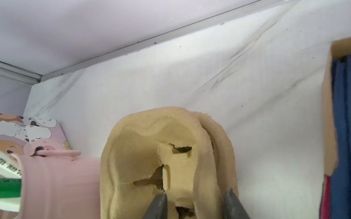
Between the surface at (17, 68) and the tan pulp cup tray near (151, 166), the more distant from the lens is the surface at (17, 68).
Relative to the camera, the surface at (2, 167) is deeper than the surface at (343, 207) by 0.074 m.
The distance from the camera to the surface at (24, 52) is 0.452 m.
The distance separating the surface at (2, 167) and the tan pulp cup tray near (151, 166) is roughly 0.113 m.
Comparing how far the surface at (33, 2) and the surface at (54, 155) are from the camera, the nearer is the surface at (54, 155).
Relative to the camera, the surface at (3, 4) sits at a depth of 0.289 m.
